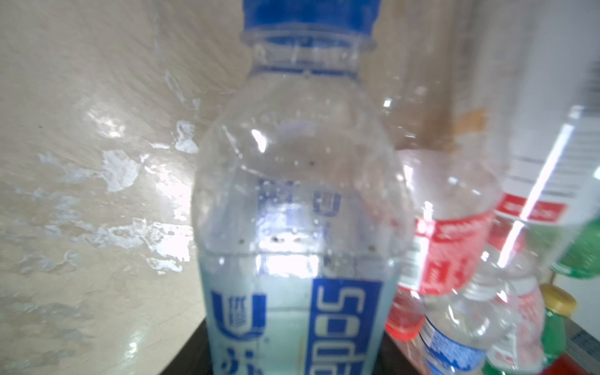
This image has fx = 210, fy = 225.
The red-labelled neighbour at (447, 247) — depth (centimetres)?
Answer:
8.7 centimetres.
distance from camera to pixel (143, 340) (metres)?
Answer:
0.150 metres.
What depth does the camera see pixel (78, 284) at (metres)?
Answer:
0.119 metres.
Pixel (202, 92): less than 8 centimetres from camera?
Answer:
No.
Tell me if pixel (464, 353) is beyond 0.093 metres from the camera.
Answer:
Yes.
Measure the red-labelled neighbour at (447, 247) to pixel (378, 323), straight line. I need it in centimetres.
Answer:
5.0 centimetres.
